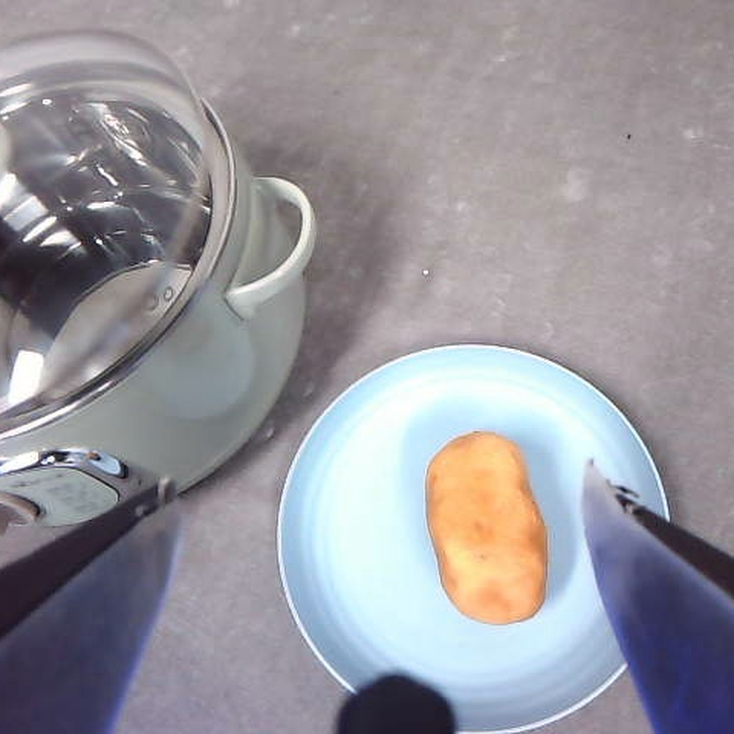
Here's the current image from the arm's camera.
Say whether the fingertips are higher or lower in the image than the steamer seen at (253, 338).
lower
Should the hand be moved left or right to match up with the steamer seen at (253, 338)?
left
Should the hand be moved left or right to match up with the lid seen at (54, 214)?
left
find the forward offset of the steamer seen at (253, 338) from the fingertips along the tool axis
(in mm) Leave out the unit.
224
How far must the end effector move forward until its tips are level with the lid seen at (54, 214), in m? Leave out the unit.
0.330
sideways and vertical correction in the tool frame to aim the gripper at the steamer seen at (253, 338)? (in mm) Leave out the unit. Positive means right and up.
(-68, -45)
